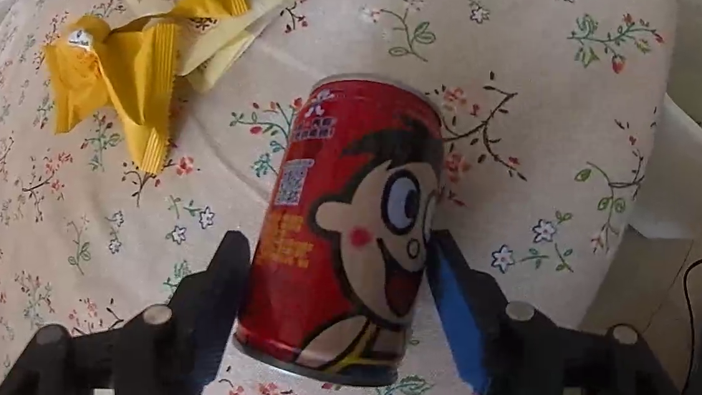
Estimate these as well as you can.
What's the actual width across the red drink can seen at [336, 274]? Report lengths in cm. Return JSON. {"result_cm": 4.7}
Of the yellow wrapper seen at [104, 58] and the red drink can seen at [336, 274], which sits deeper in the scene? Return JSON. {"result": "yellow wrapper"}
